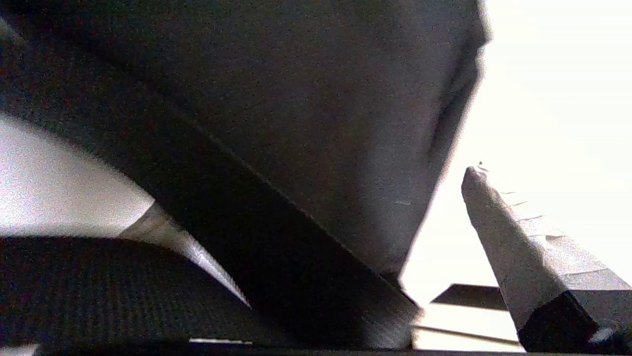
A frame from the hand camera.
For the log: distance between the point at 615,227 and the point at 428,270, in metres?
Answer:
about 0.232 metres
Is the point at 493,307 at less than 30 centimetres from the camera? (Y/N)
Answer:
N
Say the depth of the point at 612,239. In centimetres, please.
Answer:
about 39.2 centimetres
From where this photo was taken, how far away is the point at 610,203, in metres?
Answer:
about 0.388 metres
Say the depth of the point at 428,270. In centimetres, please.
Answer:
about 40.4 centimetres
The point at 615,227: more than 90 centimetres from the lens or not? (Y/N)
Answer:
N
